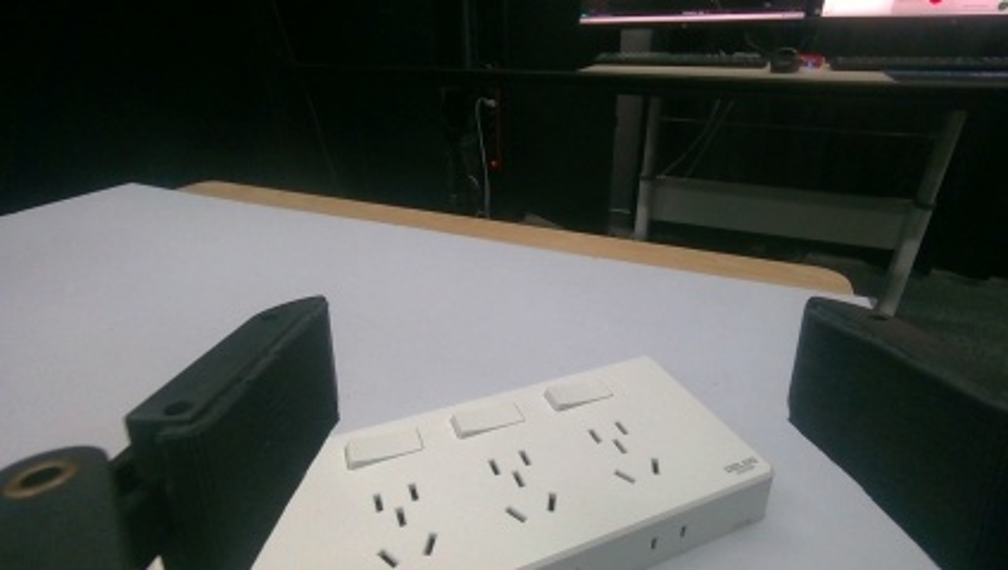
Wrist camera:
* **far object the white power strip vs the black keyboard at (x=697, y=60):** black keyboard
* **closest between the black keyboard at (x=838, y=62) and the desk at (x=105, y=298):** desk
